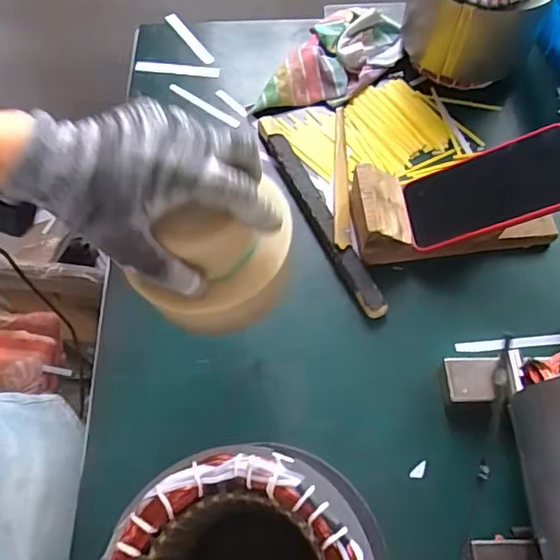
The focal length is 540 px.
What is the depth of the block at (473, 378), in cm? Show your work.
Endpoints: (443, 365), (497, 365)
True size: about 4.8 cm
Size in pixels = 497 - 443 = 54 px
Depth = focal length * true size / size in pixels = 540 * 4.8 / 54 = 48.0 cm
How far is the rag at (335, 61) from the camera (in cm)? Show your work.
Endpoints: (252, 115), (392, 20)
True size: about 21.1 cm
Size in pixels = sqrt((392 - 252)^2 + (115 - 20)^2) = 169 px
Depth = focal length * true size / size in pixels = 540 * 21.1 / 169 = 67.4 cm
